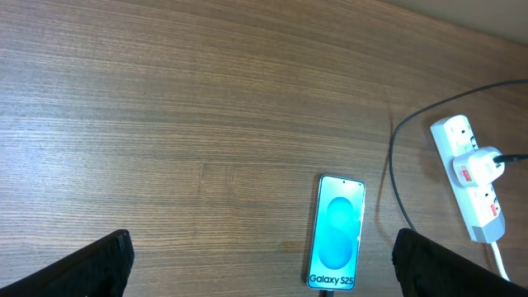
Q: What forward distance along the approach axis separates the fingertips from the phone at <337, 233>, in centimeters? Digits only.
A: 20.1
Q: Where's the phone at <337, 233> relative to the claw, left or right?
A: right
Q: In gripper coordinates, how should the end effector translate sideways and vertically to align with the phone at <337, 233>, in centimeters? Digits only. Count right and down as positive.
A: (9.9, 18.6)
